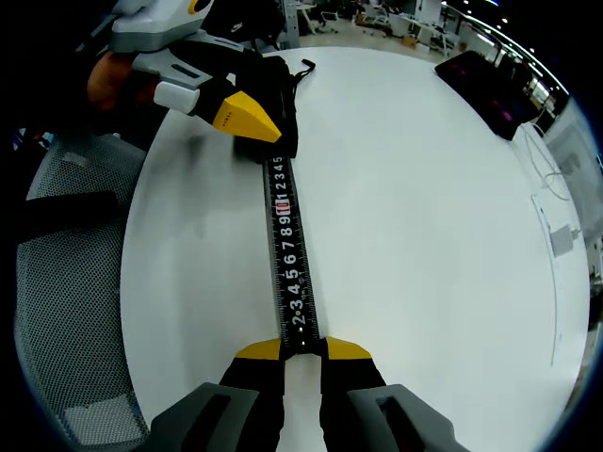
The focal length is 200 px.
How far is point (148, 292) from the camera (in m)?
0.14
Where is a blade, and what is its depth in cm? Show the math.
Position in the image: (289, 249)
Opposite edges: (273, 259), (305, 255)
Apparent size = sqrt((305 - 273)**2 + (259 - 255)**2) = 32 px
Physical size ~ 2.0 cm
Distance = focal length * physical size / apparent size = 200 * 2.0 / 32 = 12.5 cm
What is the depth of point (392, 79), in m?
0.22
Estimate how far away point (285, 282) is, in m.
0.12
